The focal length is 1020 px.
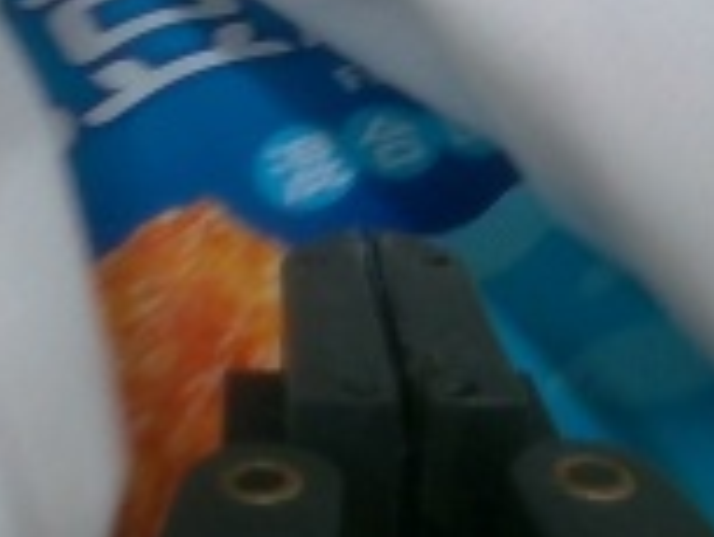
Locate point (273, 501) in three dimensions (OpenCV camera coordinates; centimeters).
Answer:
(-0.6, 1.6, 6.9)

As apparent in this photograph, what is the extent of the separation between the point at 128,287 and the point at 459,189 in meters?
0.05

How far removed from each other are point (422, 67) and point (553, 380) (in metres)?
0.06

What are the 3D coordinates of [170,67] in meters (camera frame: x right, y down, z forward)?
(-0.031, -0.033, 0.165)

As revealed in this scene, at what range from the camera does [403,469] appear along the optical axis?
7.9 cm

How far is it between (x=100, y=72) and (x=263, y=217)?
0.04 meters

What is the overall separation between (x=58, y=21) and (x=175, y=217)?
48 millimetres

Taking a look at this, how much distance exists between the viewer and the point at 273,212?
151 millimetres

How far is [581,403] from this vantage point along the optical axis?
0.14m

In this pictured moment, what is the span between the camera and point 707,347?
14.2 cm

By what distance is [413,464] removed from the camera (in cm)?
7.9

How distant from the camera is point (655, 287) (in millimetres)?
145

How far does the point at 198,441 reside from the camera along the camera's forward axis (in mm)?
131

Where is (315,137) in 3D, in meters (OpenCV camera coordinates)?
(-0.007, -0.020, 0.156)

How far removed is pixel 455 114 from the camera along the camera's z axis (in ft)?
0.52

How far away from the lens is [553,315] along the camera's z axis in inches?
5.61

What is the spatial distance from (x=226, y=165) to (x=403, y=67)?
33 millimetres
